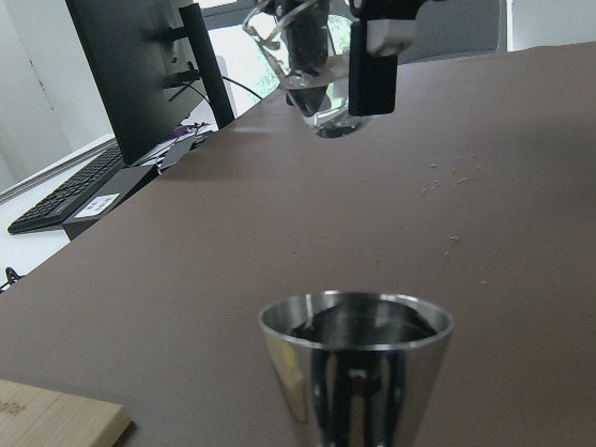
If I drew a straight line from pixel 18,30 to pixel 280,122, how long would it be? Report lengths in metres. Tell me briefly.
Close to 1.585 meters.
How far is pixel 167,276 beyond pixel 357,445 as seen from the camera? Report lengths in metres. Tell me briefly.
0.438 meters behind.
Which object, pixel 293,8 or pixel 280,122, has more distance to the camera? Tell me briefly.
Pixel 280,122, by depth.
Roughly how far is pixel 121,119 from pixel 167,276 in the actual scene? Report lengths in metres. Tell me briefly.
Approximately 0.373 meters.
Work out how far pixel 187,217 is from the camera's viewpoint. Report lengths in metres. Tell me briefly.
About 0.675 meters from the camera.
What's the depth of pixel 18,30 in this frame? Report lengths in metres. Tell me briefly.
Somewhere near 1.999 meters.
